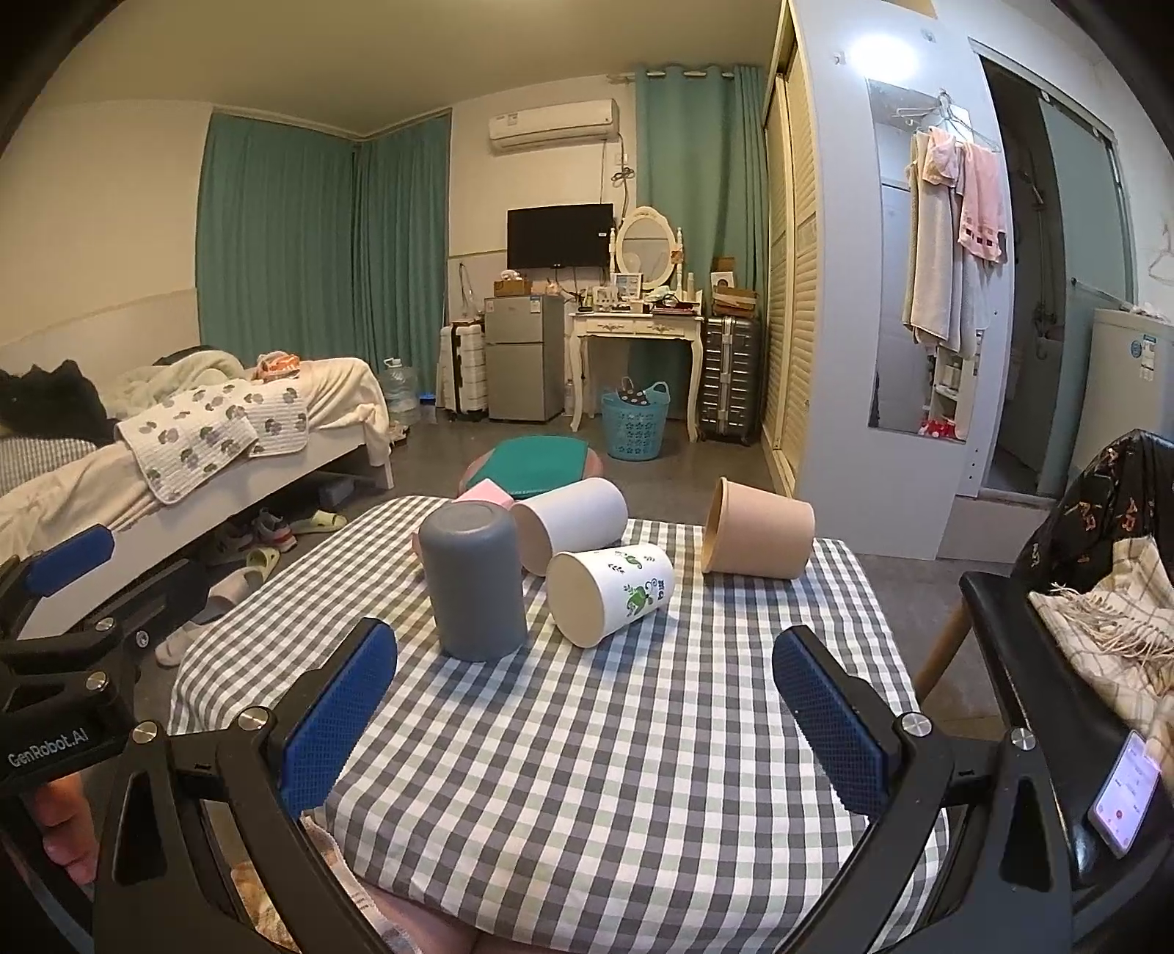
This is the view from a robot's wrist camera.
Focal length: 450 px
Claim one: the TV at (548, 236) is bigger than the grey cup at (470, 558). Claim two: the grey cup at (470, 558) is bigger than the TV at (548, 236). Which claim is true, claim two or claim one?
Claim one.
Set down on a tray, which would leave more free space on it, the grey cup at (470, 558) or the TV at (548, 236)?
The grey cup.
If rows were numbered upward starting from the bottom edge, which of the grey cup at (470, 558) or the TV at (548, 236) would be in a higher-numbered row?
The TV.
